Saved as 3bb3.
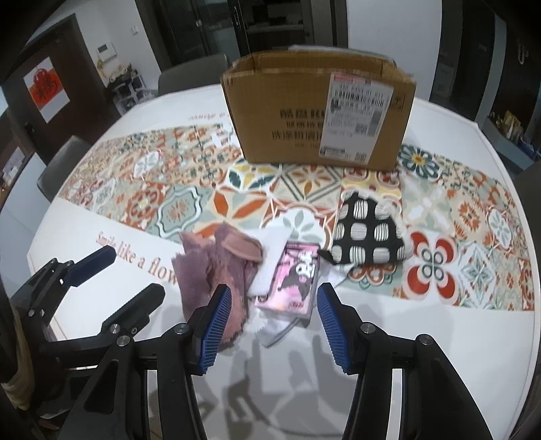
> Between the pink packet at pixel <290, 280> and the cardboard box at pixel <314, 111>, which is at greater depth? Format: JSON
{"value": "cardboard box"}
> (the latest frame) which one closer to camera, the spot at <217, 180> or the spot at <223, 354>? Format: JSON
{"value": "spot at <223, 354>"}
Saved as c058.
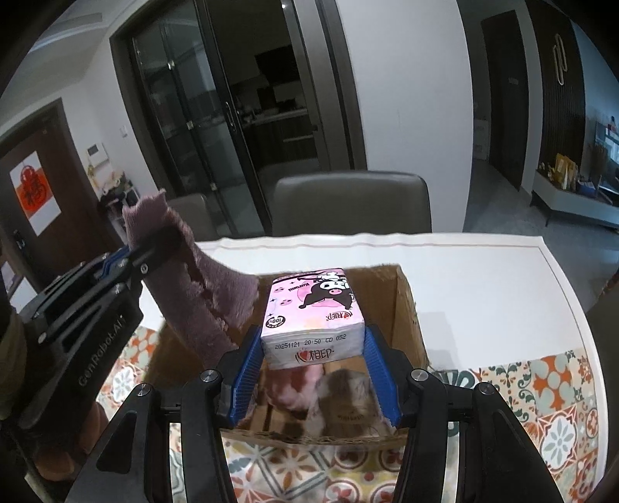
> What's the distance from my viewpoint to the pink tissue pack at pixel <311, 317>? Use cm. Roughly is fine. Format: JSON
{"value_cm": 11}
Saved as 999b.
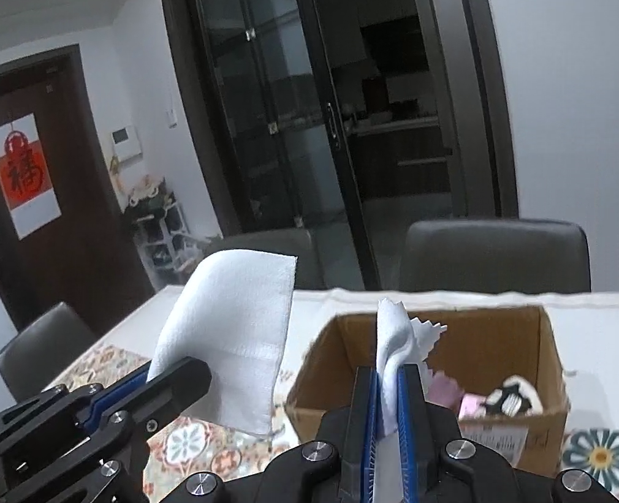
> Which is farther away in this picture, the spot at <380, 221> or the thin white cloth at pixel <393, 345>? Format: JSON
{"value": "spot at <380, 221>"}
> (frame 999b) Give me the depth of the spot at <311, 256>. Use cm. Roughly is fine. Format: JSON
{"value_cm": 85}
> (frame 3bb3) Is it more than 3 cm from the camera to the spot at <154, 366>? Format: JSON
{"value": true}
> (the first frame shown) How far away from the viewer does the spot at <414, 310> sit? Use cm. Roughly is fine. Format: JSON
{"value_cm": 18}
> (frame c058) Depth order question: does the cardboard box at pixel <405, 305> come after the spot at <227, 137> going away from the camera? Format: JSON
{"value": false}
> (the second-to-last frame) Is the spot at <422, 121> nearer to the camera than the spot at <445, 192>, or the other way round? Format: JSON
{"value": "spot at <422, 121>"}
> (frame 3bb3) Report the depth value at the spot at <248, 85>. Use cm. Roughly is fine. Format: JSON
{"value_cm": 20}
